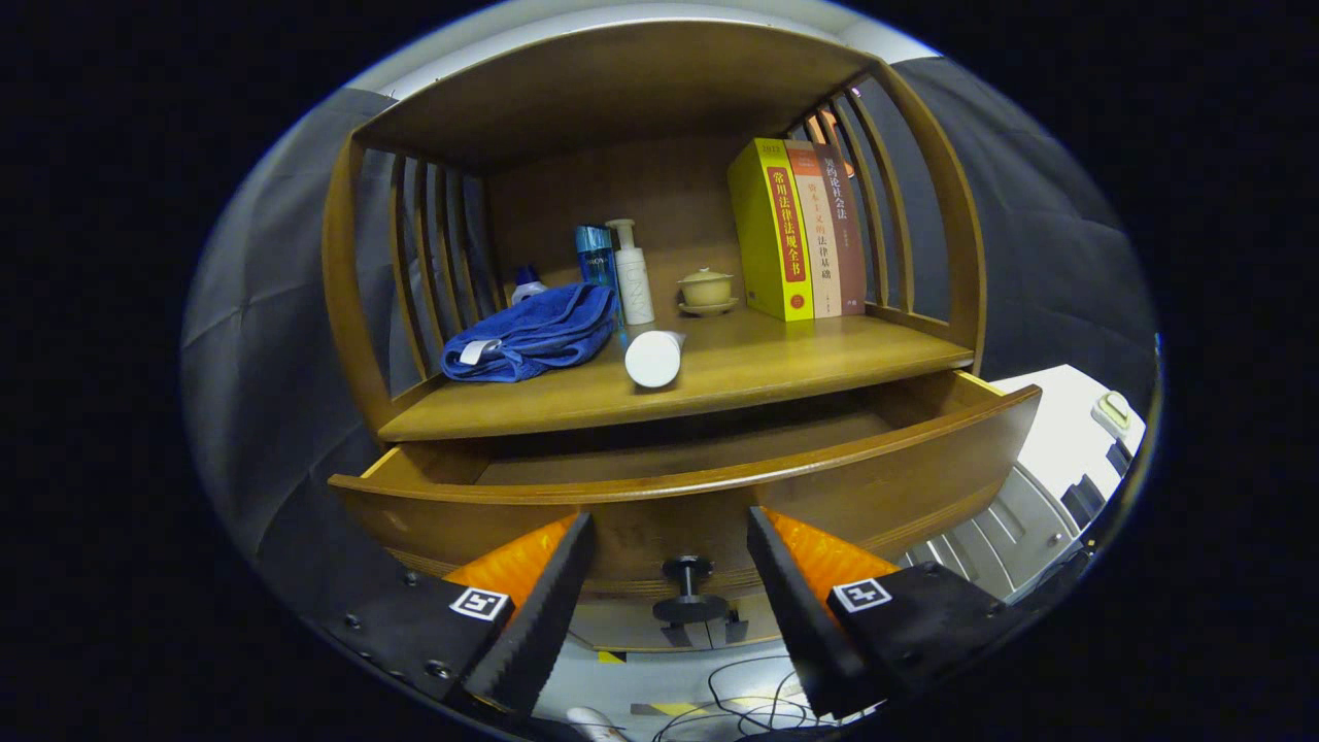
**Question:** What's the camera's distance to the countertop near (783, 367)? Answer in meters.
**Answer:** 0.252

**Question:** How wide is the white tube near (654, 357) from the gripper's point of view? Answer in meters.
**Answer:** 0.039

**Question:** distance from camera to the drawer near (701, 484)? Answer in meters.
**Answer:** 0.137

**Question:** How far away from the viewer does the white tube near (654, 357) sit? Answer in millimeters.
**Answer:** 233

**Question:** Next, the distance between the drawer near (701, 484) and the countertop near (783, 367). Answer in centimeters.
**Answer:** 15.2

